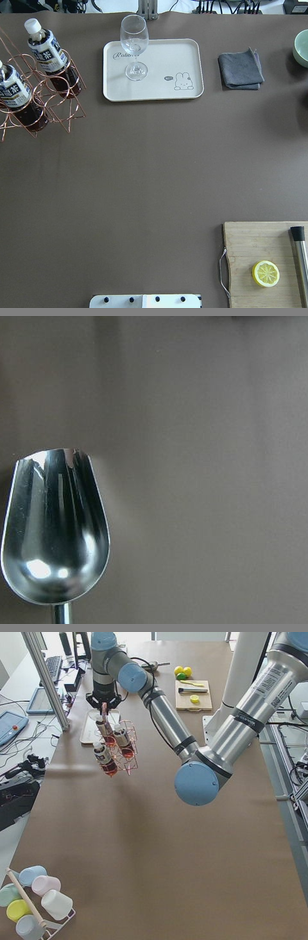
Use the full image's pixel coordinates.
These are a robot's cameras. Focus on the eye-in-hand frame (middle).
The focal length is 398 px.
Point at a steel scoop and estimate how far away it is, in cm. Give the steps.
Position in the image: (55, 533)
Edge pixels: (0, 559), (103, 573)
Apparent span = √((103 - 0)² + (573 - 559)²) = 104 px
Actual span ≈ 9.1 cm
Depth = focal length · actual span / apparent span = 398 · 9.1 / 104 = 34.8 cm
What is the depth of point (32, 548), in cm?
36.6
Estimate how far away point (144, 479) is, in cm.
39.9
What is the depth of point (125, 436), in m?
0.399
